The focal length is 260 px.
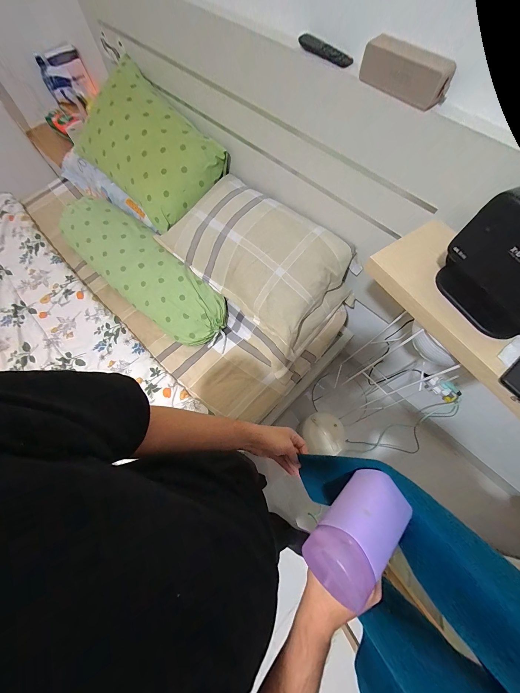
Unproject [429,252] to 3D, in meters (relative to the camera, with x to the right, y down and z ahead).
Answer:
(0.347, -0.193, 0.531)

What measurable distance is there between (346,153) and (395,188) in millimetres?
217

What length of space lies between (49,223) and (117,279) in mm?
544

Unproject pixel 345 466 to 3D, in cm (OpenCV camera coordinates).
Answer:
(15.5, 21.8, 47.0)

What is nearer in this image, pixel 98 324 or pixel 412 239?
pixel 412 239

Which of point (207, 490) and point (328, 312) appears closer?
point (207, 490)

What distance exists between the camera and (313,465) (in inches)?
20.35

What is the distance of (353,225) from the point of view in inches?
31.61

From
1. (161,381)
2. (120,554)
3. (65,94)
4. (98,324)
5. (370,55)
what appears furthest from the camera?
(65,94)

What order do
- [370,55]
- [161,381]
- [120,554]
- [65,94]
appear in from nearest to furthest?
[120,554] → [370,55] → [161,381] → [65,94]

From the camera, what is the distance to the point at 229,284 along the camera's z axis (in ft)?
2.955

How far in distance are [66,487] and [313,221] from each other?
0.898 m

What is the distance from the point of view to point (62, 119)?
47.46 inches

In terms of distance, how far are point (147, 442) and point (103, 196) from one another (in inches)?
47.34

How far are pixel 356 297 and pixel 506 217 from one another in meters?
0.645

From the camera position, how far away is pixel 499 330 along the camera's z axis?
0.452m

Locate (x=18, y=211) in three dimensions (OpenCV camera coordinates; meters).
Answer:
(-1.080, -0.605, 1.155)

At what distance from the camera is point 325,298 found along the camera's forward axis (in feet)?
2.891

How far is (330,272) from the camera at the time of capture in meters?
0.815

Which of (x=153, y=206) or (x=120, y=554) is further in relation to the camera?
(x=153, y=206)

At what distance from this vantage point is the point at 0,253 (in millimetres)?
1079

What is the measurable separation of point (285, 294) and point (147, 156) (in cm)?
68.0

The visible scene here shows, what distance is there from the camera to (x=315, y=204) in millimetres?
838
